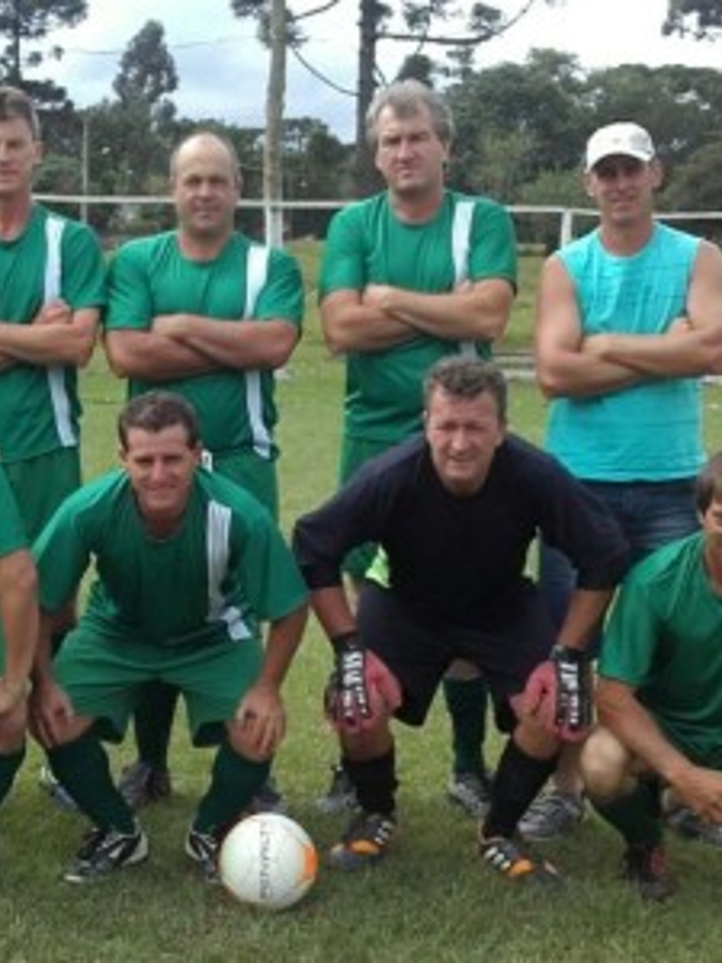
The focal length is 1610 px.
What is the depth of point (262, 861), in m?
3.760
